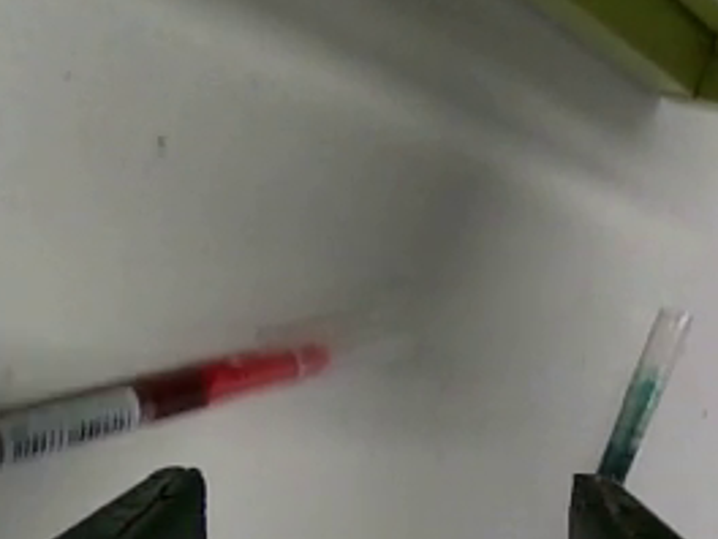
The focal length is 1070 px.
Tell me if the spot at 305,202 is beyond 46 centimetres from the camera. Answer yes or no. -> no
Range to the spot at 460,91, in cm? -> 28.3 centimetres
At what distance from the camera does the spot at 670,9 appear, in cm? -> 31.8 centimetres
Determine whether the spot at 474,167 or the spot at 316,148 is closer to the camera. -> the spot at 316,148
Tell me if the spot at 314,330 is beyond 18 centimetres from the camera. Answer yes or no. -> yes
